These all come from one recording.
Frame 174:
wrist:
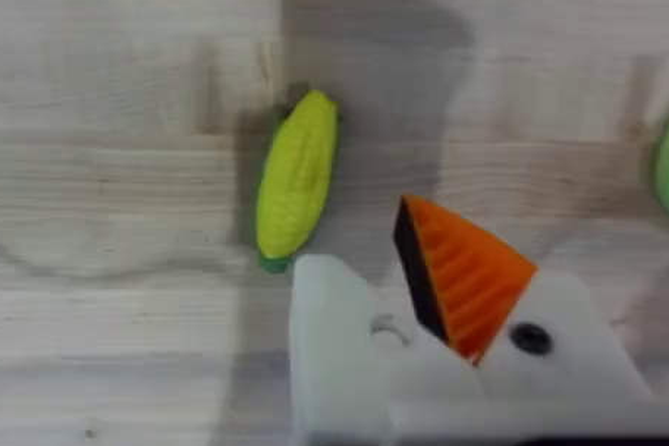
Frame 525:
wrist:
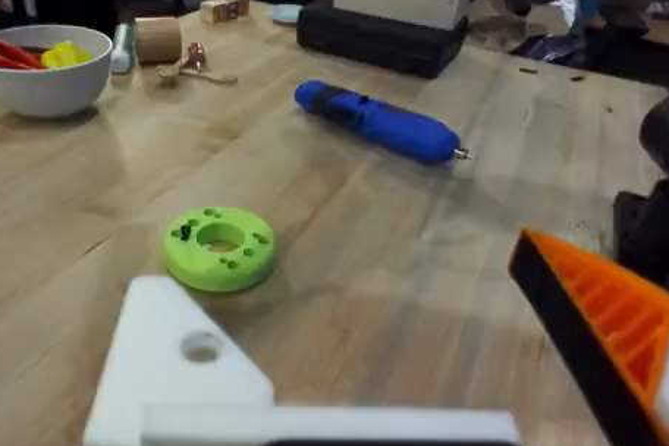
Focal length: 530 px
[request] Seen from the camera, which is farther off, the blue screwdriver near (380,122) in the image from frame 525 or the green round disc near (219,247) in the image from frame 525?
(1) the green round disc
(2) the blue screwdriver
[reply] (2)
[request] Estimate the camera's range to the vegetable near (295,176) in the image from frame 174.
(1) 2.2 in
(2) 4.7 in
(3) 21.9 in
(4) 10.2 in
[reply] (4)
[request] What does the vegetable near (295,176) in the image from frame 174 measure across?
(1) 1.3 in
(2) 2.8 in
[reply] (1)
